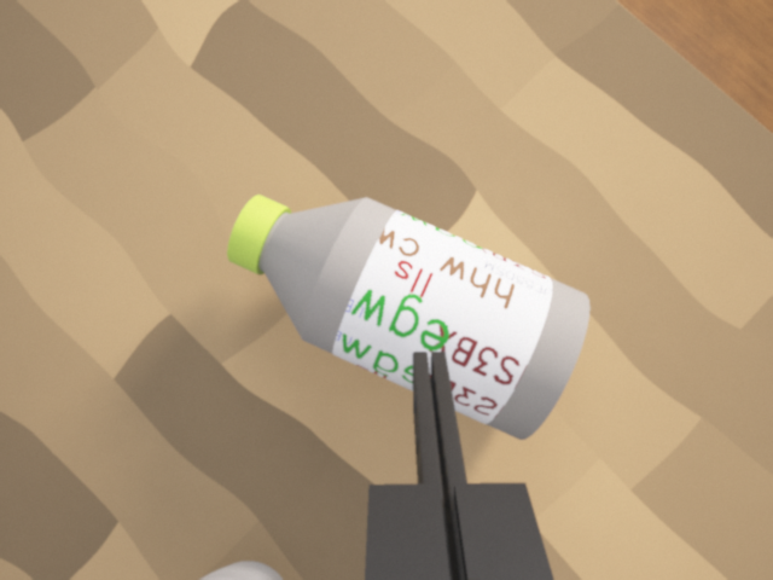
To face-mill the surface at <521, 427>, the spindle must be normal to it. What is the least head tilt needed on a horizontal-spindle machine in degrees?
29
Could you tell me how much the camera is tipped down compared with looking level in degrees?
82
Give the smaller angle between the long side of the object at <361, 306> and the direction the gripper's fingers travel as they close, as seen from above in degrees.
25
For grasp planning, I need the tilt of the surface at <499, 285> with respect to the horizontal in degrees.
29
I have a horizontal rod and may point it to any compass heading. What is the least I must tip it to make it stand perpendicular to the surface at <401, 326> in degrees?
66
